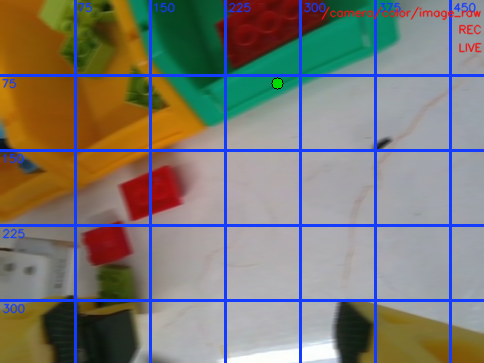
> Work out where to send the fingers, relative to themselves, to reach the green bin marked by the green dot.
right: 0.04 metres, up: 0.03 metres, forward: 0.15 metres
